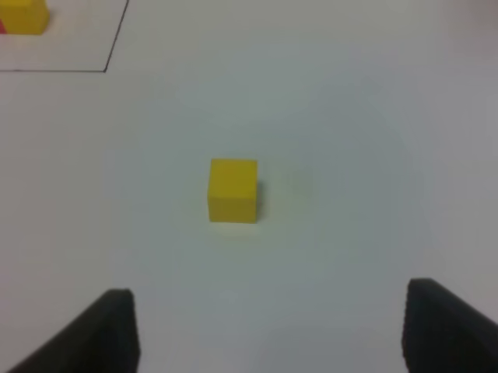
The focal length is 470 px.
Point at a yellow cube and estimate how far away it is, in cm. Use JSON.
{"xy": [234, 176], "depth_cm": 39.1}
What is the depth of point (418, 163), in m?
0.45
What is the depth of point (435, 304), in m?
0.10
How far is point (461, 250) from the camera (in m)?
0.39
